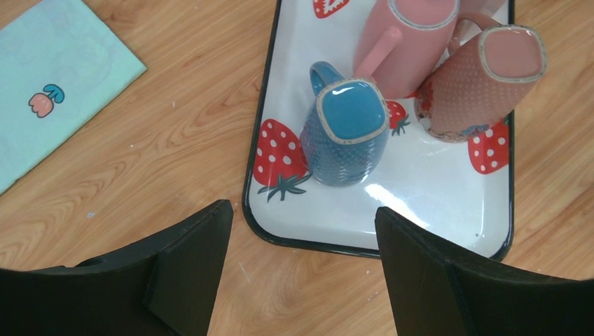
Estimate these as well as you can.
<question>With the camera as the reference point, is the blue mug located at (343,136) closer or farther than the strawberry tray located at (436,180)?</question>
<answer>Closer</answer>
<question>State whether the strawberry tray located at (436,180) lies to the right or left of the blue mug located at (343,136) as seen in the image.</question>
<answer>Right</answer>
<question>In the wrist camera's frame, what's the left/right, up/down and forward/back translation from the salmon mug located at (405,36) to the blue mug located at (343,136)?</question>
<answer>Left by 5.4 cm / down by 8.4 cm / back by 2.6 cm</answer>
